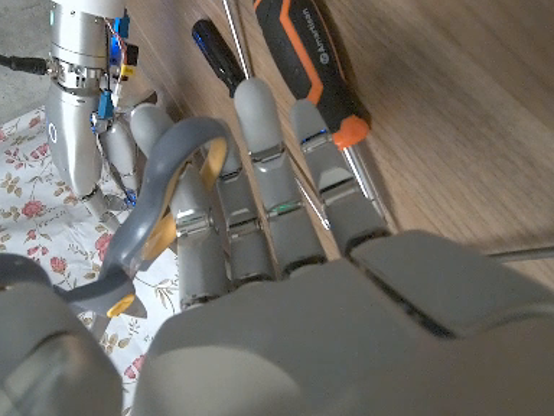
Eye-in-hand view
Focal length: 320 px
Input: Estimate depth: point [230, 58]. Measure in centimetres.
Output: Estimated at 32.1 cm.
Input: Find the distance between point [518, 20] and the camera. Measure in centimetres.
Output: I'd say 15.8 cm.
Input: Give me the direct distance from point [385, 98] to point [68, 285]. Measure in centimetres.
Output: About 71.8 cm.
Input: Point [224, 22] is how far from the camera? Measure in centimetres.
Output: It's 31.6 cm away.
